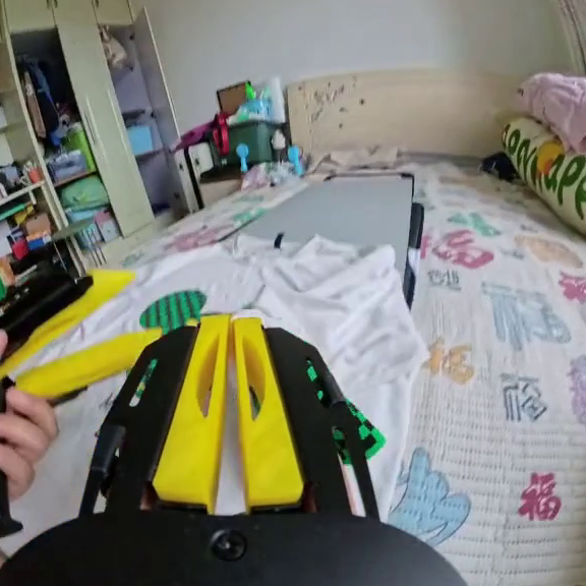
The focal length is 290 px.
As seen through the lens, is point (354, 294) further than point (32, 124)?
No

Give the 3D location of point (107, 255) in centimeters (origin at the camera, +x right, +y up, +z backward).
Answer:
(-222.7, 51.5, -301.5)

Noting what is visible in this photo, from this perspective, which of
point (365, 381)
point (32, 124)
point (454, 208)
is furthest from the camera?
point (32, 124)

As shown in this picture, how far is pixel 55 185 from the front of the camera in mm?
2380

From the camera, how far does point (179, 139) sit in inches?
112.12

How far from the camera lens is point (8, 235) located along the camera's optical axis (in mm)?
2190

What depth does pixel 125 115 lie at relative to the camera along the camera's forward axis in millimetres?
3049

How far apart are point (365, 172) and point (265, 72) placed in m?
1.84

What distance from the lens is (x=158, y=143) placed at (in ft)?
11.54

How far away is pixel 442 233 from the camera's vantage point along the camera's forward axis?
2.973 feet

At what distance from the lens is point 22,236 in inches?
92.76

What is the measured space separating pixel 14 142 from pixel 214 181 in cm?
251.2

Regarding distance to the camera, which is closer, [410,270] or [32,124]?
[410,270]

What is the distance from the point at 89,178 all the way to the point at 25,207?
0.83 metres

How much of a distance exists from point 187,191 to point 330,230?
265.5 centimetres

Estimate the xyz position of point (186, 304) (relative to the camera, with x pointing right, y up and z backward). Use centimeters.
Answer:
(-24.7, -2.4, -64.0)

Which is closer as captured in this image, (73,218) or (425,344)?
(425,344)

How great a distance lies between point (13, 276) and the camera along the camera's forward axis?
226.2 cm

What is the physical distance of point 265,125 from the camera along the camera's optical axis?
261.8 cm

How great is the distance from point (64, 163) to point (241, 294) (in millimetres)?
3362

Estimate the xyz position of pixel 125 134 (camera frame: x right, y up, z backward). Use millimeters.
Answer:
(-1998, 2095, -2972)

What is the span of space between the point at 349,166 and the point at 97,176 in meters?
2.83

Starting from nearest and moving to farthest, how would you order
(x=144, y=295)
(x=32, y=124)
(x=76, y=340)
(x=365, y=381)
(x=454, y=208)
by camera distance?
(x=365, y=381) → (x=76, y=340) → (x=144, y=295) → (x=454, y=208) → (x=32, y=124)
